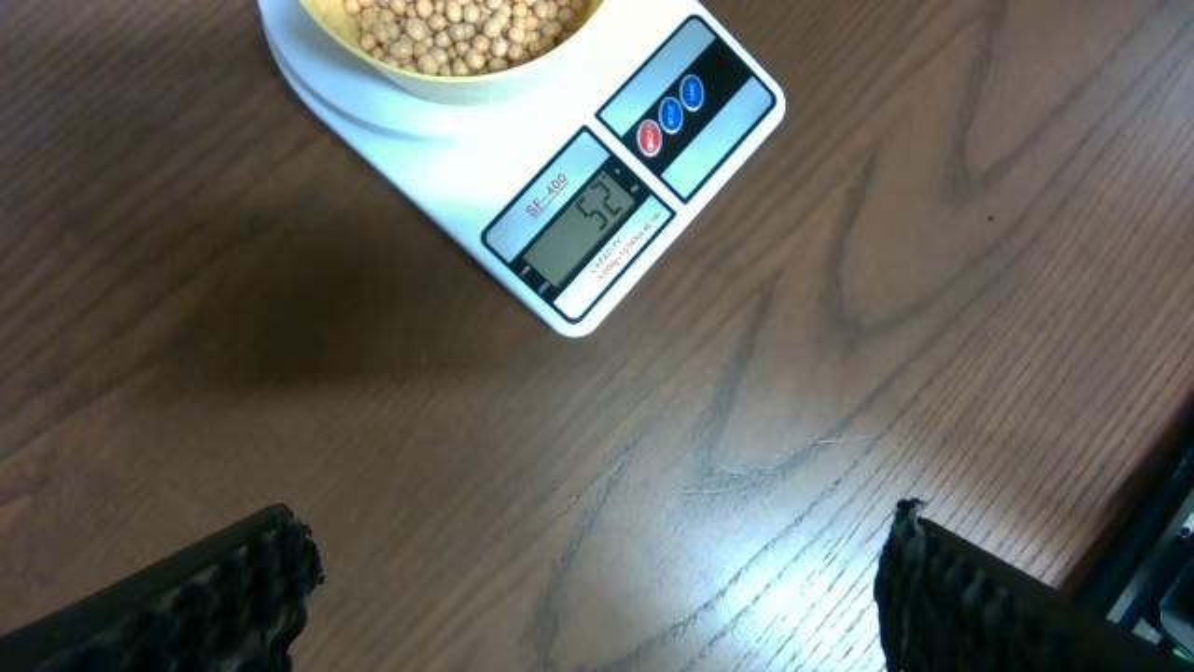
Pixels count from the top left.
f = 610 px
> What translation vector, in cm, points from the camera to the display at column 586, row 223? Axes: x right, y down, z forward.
(-0.7, -4.9, 26.2)
